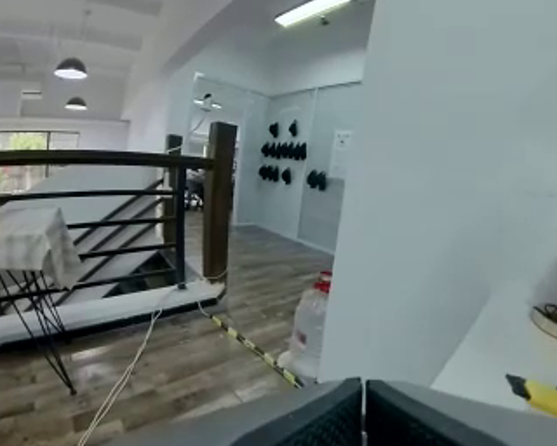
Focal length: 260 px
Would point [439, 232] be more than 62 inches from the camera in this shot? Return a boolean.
false
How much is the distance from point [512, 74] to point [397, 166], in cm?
around 43.0 centimetres
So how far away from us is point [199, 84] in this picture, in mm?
around 4182 millimetres
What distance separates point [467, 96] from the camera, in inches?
around 22.5 inches
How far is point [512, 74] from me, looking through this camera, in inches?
around 18.3 inches
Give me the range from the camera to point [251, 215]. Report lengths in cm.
around 516.4 centimetres
